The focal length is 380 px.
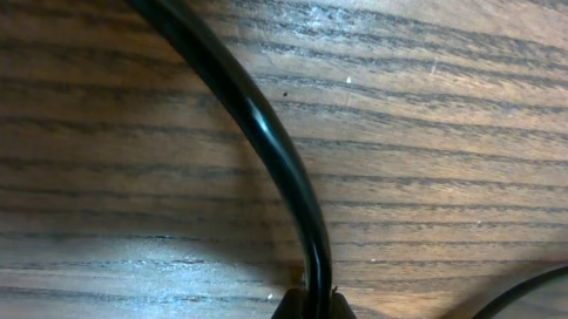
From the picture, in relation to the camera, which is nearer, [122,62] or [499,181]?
[122,62]

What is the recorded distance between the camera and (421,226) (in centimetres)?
9.9

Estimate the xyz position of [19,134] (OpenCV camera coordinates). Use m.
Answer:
(-0.045, -0.004, 0.070)

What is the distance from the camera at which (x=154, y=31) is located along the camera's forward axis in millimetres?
67

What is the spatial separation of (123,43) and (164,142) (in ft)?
0.061

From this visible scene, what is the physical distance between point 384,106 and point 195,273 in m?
0.058

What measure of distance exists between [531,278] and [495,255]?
0.024 meters

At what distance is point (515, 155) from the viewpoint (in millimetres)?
95

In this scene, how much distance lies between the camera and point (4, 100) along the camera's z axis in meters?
0.067

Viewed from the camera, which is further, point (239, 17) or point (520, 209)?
point (520, 209)

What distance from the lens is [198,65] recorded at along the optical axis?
2.62 inches

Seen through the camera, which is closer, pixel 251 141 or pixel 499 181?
pixel 251 141

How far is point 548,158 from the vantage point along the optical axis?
0.097 m

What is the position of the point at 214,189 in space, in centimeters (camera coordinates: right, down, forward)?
(-1.4, 0.6, 8.2)

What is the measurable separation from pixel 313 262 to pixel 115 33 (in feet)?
0.197

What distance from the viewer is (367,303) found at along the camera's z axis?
0.108 m

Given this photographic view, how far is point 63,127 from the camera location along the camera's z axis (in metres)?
0.071

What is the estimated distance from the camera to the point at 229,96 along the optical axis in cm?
6.9

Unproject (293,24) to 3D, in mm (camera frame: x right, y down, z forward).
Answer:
(2, -24, 70)

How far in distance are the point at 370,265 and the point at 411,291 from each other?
2.0 centimetres

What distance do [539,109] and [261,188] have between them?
71 millimetres
